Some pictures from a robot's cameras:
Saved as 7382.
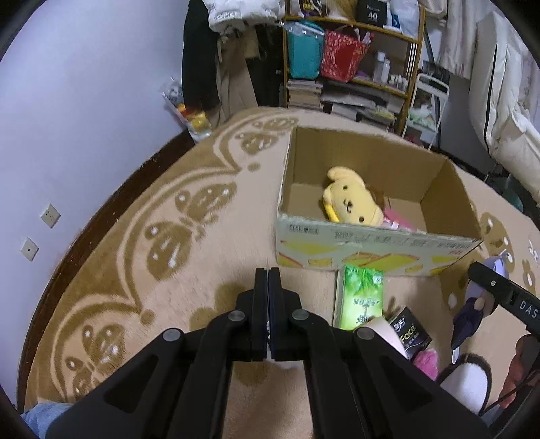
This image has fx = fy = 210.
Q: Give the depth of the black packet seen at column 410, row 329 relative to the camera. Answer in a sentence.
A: Relative to the camera, the black packet seen at column 410, row 329 sits at a depth of 17.7 cm.
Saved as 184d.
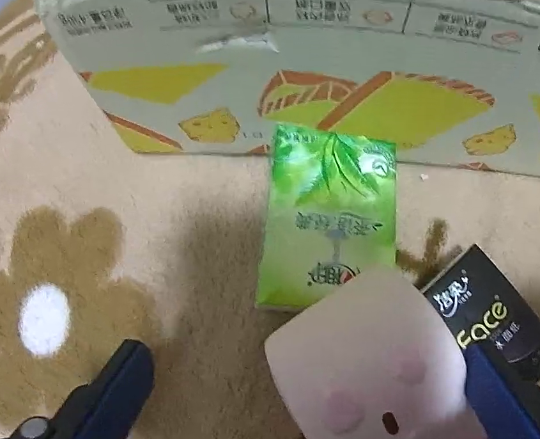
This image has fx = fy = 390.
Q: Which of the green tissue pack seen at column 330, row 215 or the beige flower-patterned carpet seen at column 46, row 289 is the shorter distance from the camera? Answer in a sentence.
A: Of the two, the green tissue pack seen at column 330, row 215 and the beige flower-patterned carpet seen at column 46, row 289, the one nearest the camera is the green tissue pack.
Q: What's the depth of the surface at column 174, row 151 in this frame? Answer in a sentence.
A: The camera is separated from the surface at column 174, row 151 by 19.5 cm.
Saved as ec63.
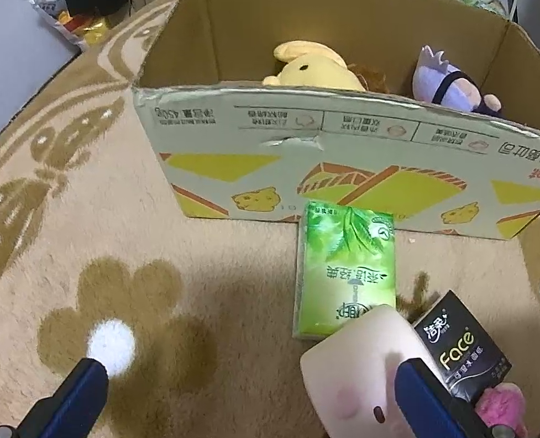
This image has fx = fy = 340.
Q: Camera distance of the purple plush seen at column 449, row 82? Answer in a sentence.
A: The z-distance from the camera to the purple plush seen at column 449, row 82 is 20.7 cm.
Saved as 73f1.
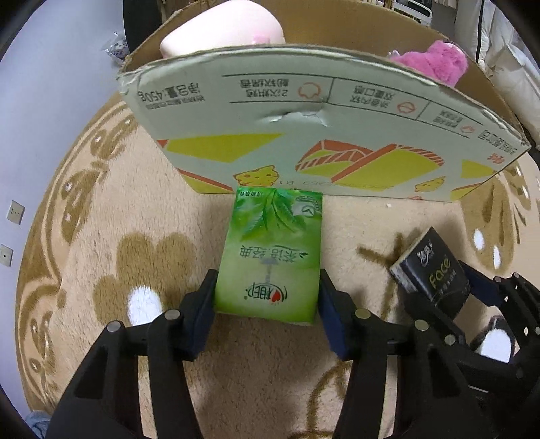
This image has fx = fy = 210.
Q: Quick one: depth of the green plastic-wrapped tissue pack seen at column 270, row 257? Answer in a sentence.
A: The camera sees the green plastic-wrapped tissue pack seen at column 270, row 257 at a depth of 10.3 cm.
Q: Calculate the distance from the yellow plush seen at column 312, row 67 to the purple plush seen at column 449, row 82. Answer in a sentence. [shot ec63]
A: The direct distance between the yellow plush seen at column 312, row 67 and the purple plush seen at column 449, row 82 works out to 9.9 cm.
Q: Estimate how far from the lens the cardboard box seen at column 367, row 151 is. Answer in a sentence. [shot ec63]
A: The cardboard box seen at column 367, row 151 appears at a camera distance of 15.2 cm.
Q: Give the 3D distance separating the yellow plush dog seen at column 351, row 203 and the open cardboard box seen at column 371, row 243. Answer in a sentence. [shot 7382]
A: distance from the yellow plush dog seen at column 351, row 203 to the open cardboard box seen at column 371, row 243 is roughly 8.6 cm
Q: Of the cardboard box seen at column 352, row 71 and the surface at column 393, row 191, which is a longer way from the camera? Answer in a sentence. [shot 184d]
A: Between the surface at column 393, row 191 and the cardboard box seen at column 352, row 71, the one that lies farther from the camera is the surface at column 393, row 191.
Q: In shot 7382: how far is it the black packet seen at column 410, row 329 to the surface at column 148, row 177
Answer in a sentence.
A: The distance of the black packet seen at column 410, row 329 from the surface at column 148, row 177 is about 130.8 cm.
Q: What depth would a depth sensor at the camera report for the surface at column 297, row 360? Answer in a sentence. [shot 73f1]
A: As far as I can tell, the surface at column 297, row 360 is 11.3 cm from the camera.
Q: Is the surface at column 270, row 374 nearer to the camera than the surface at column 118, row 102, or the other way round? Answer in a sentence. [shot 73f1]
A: Between the surface at column 118, row 102 and the surface at column 270, row 374, the one closer to the camera is the surface at column 270, row 374.
